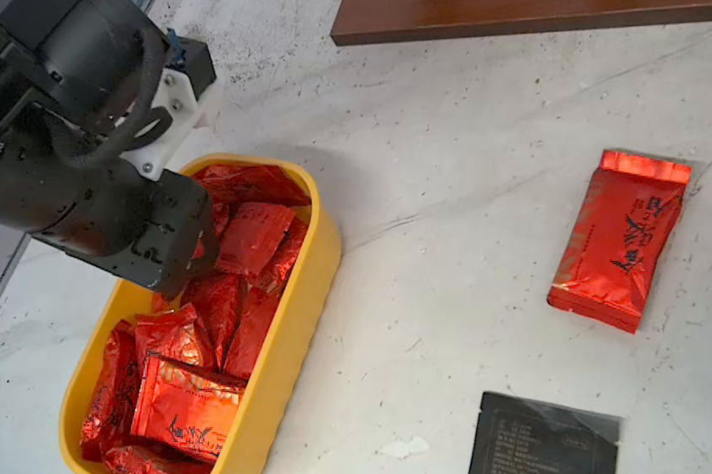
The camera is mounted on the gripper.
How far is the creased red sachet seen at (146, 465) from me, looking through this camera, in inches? 15.1 in
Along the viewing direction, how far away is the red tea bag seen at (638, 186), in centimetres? 35.7 cm
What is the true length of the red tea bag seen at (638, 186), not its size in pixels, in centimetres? 10.4 cm
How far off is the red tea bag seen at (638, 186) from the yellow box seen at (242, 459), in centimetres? 29.8 cm
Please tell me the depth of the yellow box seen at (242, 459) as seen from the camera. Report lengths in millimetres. 367 mm
